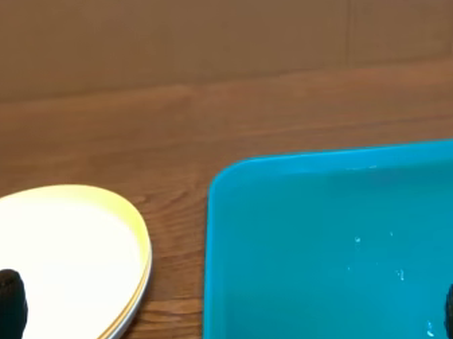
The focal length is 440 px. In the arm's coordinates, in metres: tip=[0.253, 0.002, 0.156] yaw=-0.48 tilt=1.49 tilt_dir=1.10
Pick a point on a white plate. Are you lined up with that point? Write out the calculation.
White plate: at (62, 233)
Where the gripper would land if lowered straight down: below the image
Error right in the image ~ -0.153 m
Error up in the image ~ 0.194 m
Image right, in the arm's axes = (cos(yaw), sin(yaw)) = (cos(-0.48), sin(-0.48)) = (0.887, -0.462)
Image up, in the arm's axes = (-sin(yaw), cos(yaw)) = (0.462, 0.887)
Move = error right * image right + error up * image up = -0.153 * (0.887, -0.462) + 0.194 * (0.462, 0.887) = (-0.046, 0.243) m
Goal = tip + move = (0.253, 0.002) + (-0.046, 0.243) = (0.207, 0.245) m
Distance to move = sqrt((-0.046)**2 + 0.243**2) = 0.247 m
Lined up (within 0.02 m)? 0.247 >= 0.02, so no
